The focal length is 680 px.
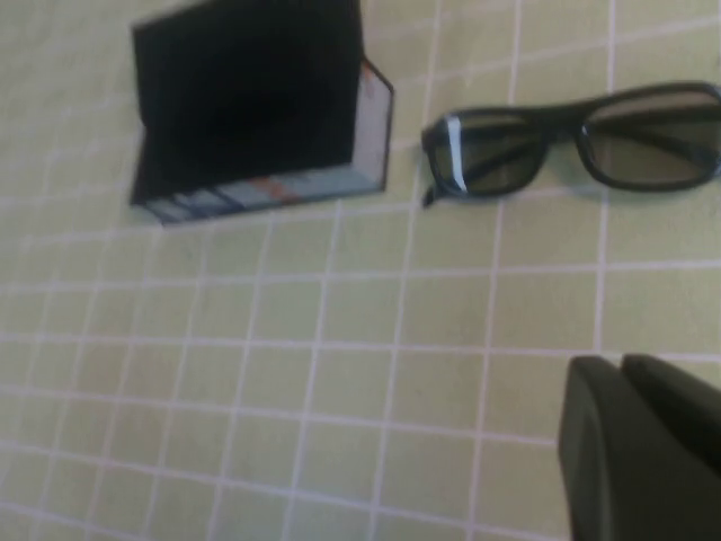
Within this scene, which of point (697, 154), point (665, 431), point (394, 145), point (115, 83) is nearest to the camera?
point (665, 431)

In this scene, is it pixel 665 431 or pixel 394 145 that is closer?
pixel 665 431

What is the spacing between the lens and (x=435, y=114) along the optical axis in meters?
0.410

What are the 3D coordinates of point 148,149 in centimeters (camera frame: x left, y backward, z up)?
(14.6, -47.7, 9.4)

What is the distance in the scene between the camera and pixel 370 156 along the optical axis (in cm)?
40.1

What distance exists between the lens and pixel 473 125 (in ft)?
1.276

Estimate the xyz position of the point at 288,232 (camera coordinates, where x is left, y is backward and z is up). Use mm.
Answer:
(45, -444, 34)

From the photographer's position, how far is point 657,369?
0.104 metres

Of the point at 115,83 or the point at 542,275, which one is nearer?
the point at 542,275

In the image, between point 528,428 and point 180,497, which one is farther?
point 180,497

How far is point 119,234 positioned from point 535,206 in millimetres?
337

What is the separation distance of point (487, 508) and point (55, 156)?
0.511 metres

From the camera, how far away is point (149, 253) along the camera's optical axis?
515 millimetres

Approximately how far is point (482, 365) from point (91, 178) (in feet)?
1.321

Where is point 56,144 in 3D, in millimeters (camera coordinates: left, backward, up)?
(279, -638, 130)

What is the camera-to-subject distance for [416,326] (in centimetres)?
37.2

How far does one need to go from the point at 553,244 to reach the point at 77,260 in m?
0.394

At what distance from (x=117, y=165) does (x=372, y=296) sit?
0.971ft

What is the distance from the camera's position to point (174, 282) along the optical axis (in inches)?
19.36

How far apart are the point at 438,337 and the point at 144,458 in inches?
8.82

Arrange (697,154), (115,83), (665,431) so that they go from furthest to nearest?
(115,83), (697,154), (665,431)

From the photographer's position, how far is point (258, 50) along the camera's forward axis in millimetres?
411

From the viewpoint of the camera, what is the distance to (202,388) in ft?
1.444
